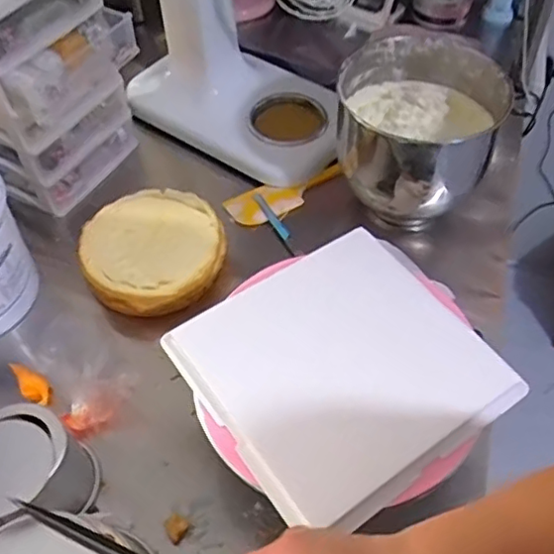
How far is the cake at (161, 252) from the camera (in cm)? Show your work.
Edge pixels: (77, 252), (226, 252)
Physical size ≈ 19.8 cm
Size in the image = 226 - 77 = 149 px
Focal length ≈ 620 px
Distance = focal length * physical size / size in the image = 620 * 19.8 / 149 = 82.4 cm
